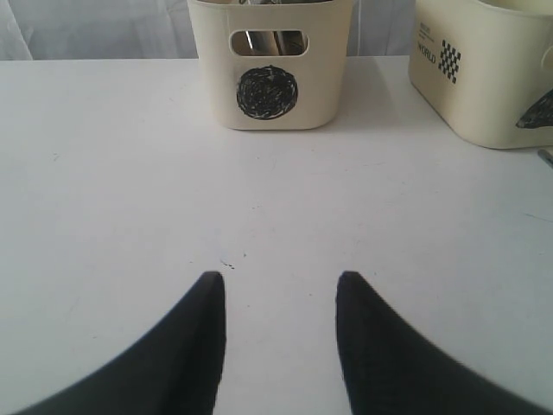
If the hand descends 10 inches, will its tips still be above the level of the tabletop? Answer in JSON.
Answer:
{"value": false}
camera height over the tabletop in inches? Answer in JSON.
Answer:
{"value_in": 9.7}
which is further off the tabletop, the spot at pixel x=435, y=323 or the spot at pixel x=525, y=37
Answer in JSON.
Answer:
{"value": "spot at pixel x=525, y=37"}
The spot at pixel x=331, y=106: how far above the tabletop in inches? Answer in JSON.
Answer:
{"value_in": 1.0}
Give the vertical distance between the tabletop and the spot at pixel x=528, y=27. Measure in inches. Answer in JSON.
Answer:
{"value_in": 5.3}
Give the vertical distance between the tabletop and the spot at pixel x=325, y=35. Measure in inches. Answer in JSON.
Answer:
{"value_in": 4.5}
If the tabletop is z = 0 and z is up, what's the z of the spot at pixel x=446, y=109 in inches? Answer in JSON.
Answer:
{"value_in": 0.9}
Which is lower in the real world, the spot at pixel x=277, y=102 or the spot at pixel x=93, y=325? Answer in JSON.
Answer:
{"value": "spot at pixel x=93, y=325"}
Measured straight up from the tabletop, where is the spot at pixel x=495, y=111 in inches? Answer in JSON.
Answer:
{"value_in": 1.9}
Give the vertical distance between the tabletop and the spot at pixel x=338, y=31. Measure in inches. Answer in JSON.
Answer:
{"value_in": 4.6}
